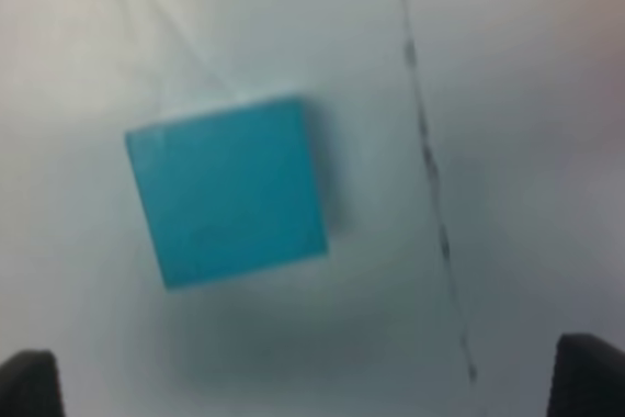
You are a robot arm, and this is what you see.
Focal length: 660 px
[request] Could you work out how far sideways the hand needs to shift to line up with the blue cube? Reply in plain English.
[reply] 15 millimeters left, roughly.
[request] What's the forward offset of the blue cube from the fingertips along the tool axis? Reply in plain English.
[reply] Close to 47 millimeters.
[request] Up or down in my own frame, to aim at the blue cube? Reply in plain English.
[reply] Move up in the image.
